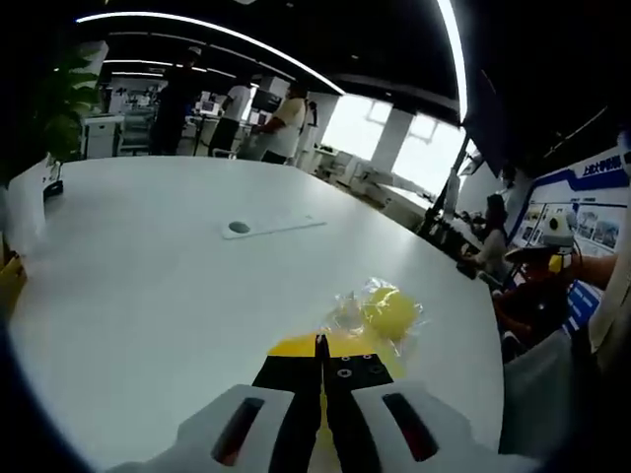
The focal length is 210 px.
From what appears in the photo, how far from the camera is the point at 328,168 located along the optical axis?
478.1 cm

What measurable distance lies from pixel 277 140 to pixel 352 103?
4.456 metres

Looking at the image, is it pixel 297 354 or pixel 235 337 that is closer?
pixel 297 354

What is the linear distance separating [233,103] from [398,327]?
286.8 centimetres

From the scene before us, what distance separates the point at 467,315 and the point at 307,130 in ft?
11.820

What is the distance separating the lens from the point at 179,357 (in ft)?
0.446

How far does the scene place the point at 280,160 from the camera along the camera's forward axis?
1940 mm

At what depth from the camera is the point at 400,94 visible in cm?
366.2

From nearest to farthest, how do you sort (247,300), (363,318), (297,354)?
(297,354) → (247,300) → (363,318)

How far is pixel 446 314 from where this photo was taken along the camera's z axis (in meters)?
0.358

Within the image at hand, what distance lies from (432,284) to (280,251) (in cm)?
38.0

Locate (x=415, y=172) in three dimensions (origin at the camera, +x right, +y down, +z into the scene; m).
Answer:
(2.272, -1.499, 4.423)

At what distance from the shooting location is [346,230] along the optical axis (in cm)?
56.7

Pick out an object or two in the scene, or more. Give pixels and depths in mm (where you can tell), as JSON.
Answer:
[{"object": "round block", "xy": [389, 310], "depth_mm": 258}, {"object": "round cable port", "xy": [239, 228]}, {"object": "tabletop", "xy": [148, 276], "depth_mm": 192}]

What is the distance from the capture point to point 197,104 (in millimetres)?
2367

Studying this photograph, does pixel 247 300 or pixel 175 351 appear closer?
pixel 175 351

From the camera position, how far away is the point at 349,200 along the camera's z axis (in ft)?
2.949

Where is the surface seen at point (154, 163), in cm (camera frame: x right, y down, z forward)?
(-56.6, -25.1, 51.6)
